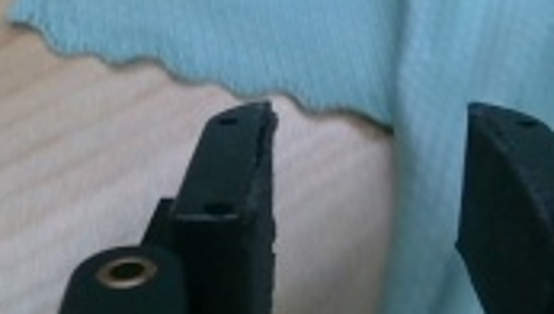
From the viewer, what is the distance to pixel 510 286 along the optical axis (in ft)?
0.272

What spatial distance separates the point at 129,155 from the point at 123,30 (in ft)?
0.101

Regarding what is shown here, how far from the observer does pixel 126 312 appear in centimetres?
6.6

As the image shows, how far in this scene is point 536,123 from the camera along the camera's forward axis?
9.2 centimetres

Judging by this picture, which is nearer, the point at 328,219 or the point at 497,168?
the point at 497,168

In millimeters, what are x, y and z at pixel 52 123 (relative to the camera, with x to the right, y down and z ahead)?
(-46, -7, 143)

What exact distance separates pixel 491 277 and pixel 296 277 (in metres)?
0.047

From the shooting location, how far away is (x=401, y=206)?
134 millimetres

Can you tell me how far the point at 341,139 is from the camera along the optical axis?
0.142 metres

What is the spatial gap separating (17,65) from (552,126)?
0.114 meters

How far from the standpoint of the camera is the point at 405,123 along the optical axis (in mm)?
139

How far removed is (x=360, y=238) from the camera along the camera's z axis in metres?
0.132

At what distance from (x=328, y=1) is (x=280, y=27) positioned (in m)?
0.013

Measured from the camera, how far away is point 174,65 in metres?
0.149

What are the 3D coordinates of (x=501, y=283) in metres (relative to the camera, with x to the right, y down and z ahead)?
(0.028, 0.015, 0.085)

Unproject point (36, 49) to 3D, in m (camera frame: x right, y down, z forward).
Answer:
(-0.052, -0.023, 0.152)

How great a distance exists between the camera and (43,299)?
12.7 cm

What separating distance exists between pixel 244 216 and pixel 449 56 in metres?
0.085

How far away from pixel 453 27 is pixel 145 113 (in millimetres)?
68
